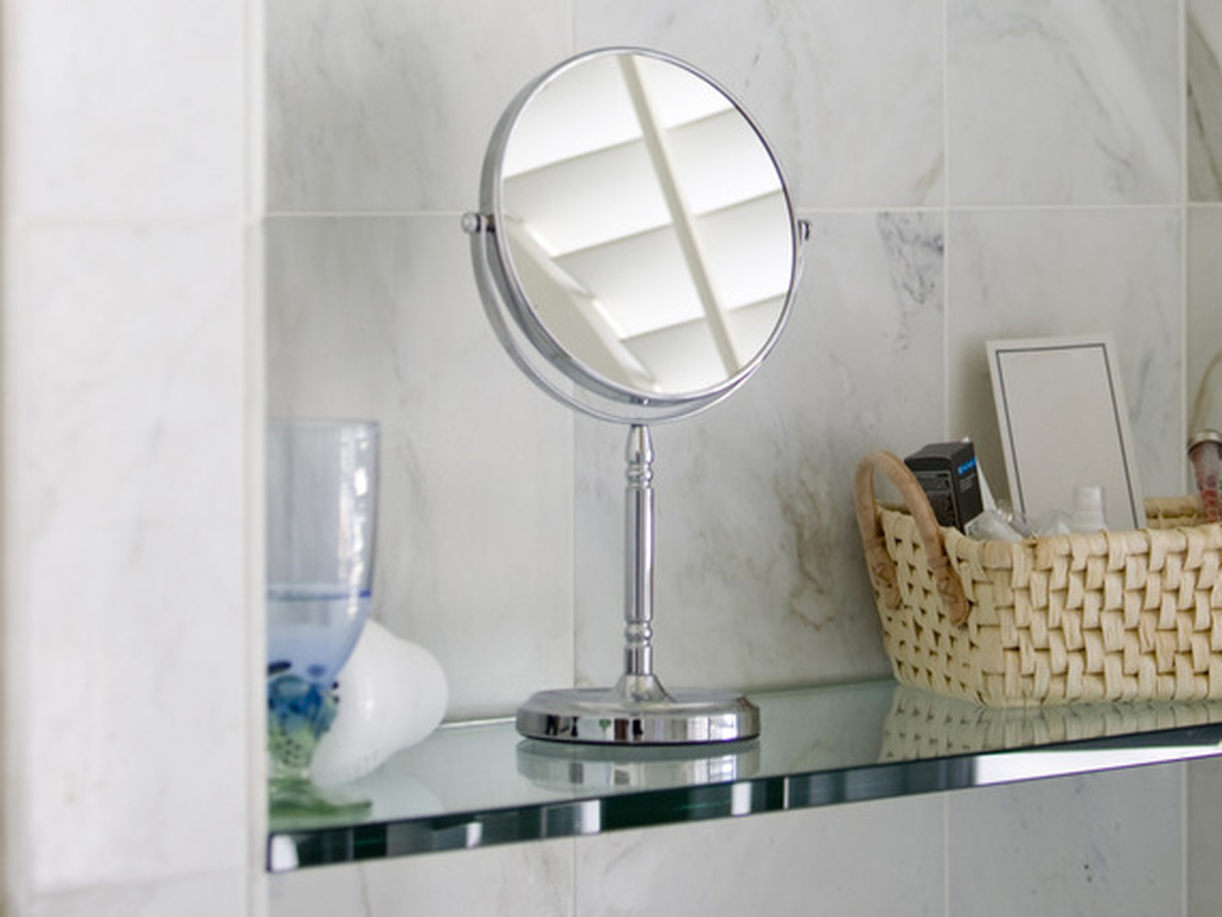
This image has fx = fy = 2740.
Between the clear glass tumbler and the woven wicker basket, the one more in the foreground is the clear glass tumbler.
